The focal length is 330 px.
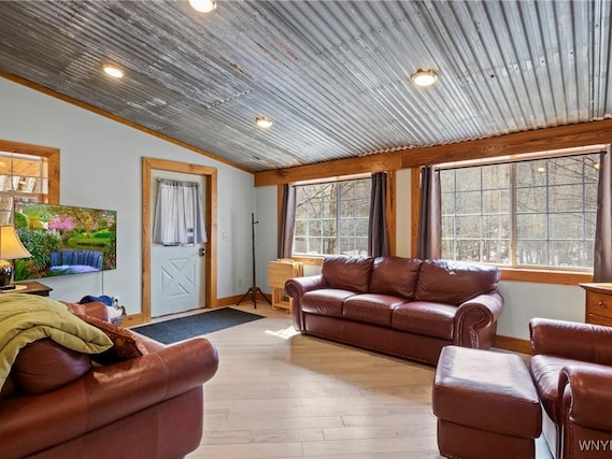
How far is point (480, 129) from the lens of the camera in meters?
3.40

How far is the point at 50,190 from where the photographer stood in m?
3.62

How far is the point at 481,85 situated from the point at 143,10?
2.55 meters

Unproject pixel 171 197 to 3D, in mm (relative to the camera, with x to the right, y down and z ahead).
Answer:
(-1919, -461, 4724)

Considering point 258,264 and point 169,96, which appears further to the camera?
point 258,264

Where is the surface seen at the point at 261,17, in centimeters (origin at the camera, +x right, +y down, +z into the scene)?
(-29, -141, 221)

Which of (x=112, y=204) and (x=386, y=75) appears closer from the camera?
(x=386, y=75)

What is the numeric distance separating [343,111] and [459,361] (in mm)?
2440

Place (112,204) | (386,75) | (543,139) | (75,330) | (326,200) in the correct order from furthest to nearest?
(326,200) → (112,204) → (543,139) → (386,75) → (75,330)

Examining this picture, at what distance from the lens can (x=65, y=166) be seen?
3.71 m

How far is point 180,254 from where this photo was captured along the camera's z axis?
16.1 ft

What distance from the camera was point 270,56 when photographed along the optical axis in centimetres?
260

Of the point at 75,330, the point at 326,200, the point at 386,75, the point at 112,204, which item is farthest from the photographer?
the point at 326,200

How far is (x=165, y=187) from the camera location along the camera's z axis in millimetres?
4645

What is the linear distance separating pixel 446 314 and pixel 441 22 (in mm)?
2268

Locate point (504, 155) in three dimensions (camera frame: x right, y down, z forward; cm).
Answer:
(205, -77, 350)

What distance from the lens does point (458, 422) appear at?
1.76 m

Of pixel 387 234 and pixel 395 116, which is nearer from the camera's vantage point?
pixel 395 116

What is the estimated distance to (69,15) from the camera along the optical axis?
2411 mm

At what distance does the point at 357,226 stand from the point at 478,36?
9.48ft

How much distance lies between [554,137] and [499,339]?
207cm

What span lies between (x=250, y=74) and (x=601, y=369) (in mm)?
3054

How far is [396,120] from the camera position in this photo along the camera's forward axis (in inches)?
135
